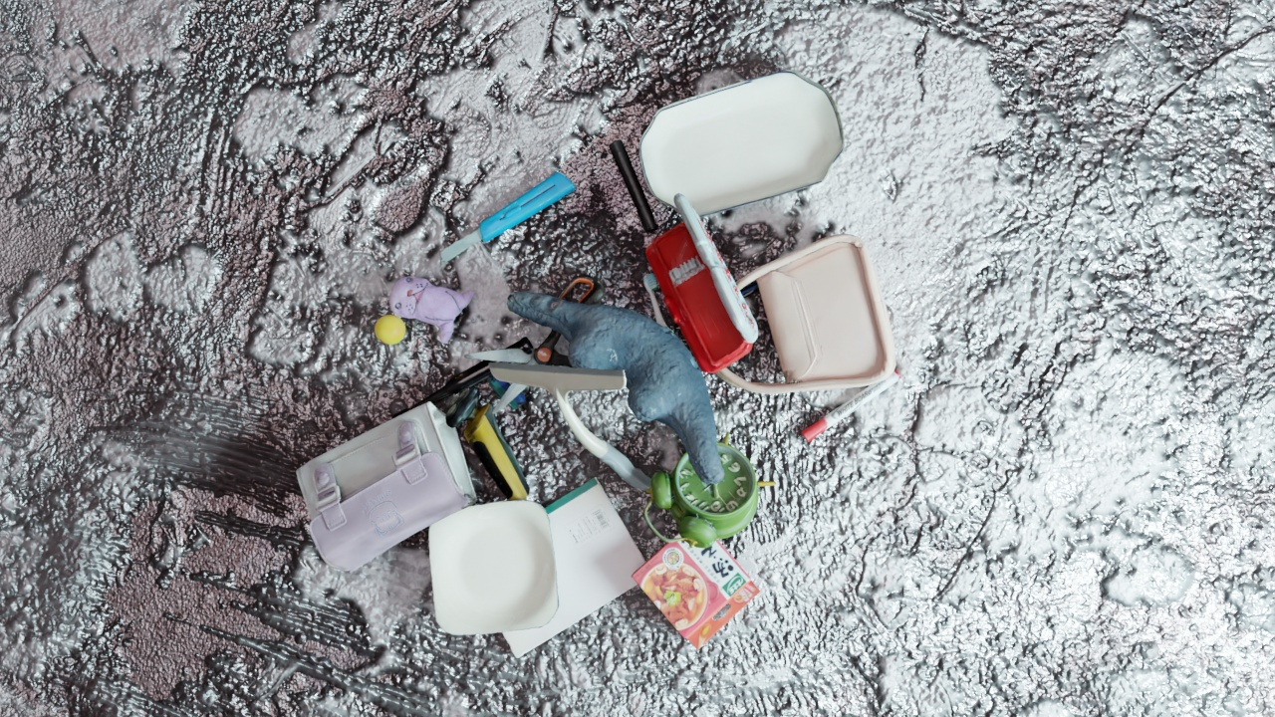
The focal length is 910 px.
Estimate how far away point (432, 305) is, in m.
1.206
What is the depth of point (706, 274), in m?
1.081
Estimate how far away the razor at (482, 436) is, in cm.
119.5
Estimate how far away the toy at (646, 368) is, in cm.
113.1
